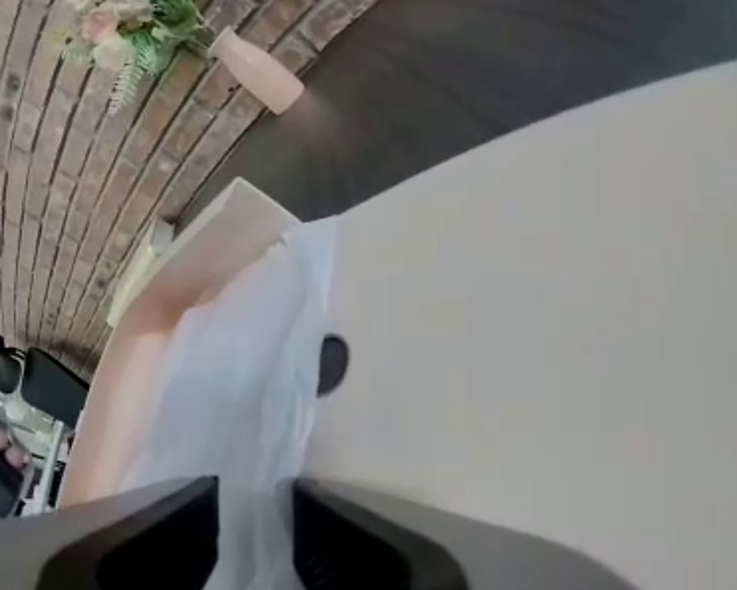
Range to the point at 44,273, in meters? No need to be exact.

Approximately 0.55 meters.

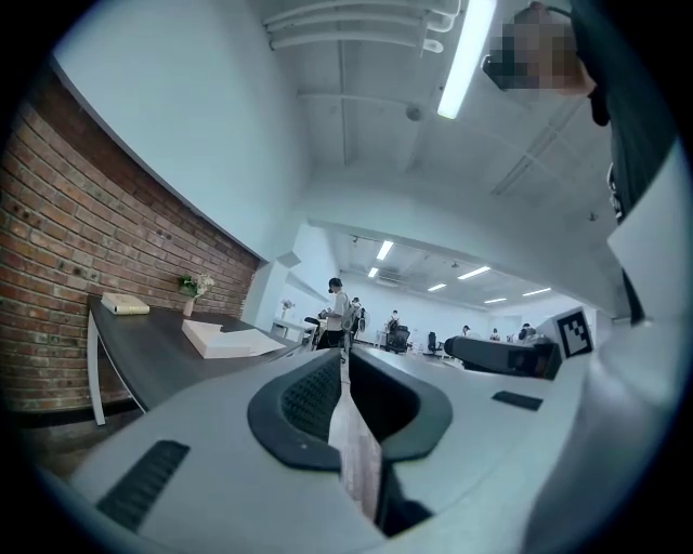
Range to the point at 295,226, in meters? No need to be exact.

Approximately 1.85 meters.

